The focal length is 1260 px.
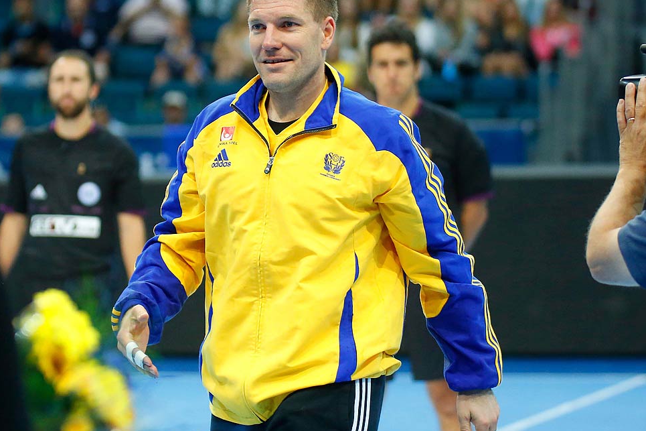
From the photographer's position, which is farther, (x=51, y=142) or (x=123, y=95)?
(x=123, y=95)

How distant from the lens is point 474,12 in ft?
42.4

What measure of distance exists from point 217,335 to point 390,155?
688 mm

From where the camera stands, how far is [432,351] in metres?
6.01

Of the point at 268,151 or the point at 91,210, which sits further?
the point at 91,210

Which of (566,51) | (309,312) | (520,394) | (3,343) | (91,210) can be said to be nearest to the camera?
(3,343)

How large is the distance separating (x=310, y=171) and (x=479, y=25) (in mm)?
9772

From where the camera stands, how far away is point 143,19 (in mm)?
14139

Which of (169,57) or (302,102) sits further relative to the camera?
(169,57)

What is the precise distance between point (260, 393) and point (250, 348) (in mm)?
127

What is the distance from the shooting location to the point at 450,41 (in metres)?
12.9

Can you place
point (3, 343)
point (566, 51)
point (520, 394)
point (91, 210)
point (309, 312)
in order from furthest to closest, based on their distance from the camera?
point (566, 51) → point (520, 394) → point (91, 210) → point (309, 312) → point (3, 343)

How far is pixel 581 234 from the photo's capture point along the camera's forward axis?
9679 millimetres

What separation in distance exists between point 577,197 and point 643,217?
6.79 metres

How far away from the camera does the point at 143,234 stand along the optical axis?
6153 mm

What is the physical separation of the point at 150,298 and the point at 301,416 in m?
0.55

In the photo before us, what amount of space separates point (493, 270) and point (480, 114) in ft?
9.83

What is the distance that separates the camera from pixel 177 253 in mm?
3705

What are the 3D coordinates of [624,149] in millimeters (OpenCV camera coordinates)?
(756, -167, 3210)

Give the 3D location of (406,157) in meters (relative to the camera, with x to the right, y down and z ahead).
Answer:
(0.23, -0.16, 3.48)

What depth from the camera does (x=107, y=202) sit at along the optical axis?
6151 mm

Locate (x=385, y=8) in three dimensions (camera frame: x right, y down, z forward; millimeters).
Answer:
(653, -2142, 13047)

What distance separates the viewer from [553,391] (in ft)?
29.6
